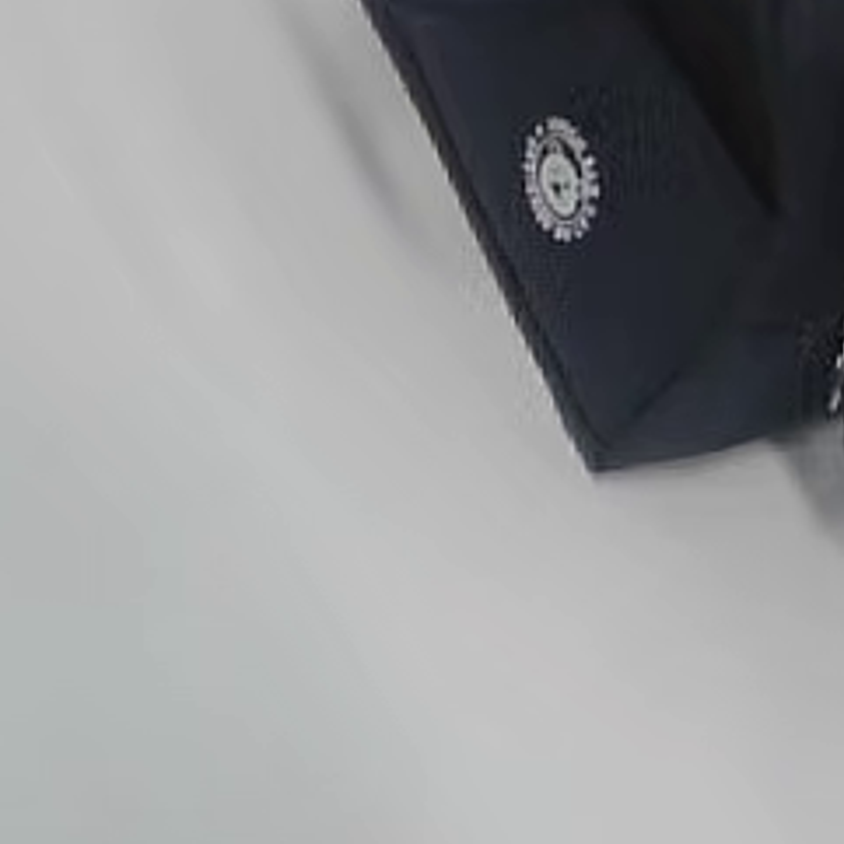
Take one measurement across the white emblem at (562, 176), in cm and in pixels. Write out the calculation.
True size ≈ 3.7 cm
Edge pixels: (562, 117), (562, 243)
Size in pixels = 243 - 117 = 126 px
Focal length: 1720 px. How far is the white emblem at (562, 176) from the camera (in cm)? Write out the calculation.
Distance = focal length × true size / size in pixels = 1720 × 3.7 / 126 = 50.5 cm
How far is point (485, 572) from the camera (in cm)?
53.3
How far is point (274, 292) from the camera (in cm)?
56.0
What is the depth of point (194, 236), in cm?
56.3
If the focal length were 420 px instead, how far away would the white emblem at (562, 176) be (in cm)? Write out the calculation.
Distance = focal length × true size / size in pixels = 420 × 3.7 / 126 = 12.3 cm
